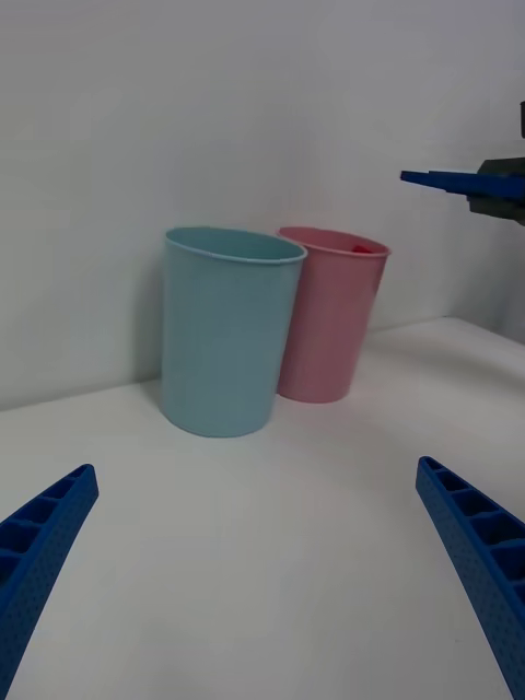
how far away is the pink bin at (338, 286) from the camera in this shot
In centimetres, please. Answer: 53.8 centimetres
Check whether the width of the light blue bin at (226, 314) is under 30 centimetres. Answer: yes
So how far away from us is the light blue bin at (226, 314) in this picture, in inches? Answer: 17.4 inches
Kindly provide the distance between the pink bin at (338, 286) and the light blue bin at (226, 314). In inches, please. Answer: 6.7 inches
